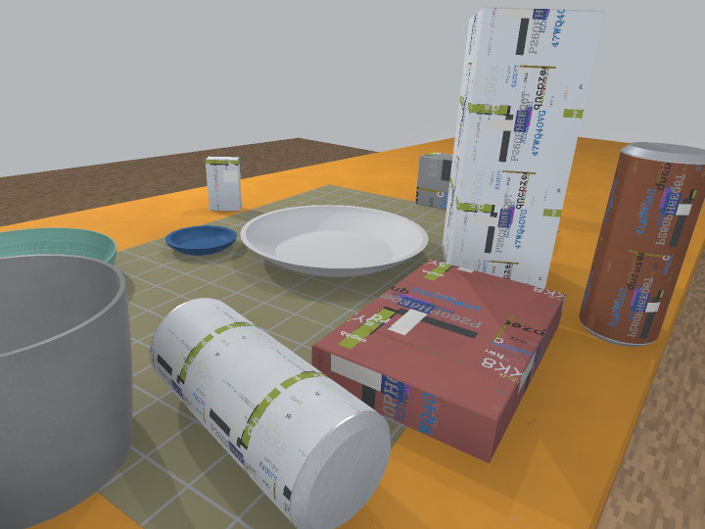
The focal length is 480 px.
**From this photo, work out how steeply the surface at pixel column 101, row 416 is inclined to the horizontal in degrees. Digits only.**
84

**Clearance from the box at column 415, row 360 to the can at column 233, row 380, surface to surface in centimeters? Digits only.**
2.1

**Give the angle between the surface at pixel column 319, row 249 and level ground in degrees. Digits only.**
0

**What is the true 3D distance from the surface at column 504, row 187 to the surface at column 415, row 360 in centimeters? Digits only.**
17.7

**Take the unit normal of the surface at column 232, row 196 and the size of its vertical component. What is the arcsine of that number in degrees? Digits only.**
0

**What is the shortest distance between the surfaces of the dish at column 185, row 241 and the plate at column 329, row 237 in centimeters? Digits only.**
1.3

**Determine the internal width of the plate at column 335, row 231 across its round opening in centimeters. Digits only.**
17.1

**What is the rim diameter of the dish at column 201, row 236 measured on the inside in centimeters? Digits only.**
5.9

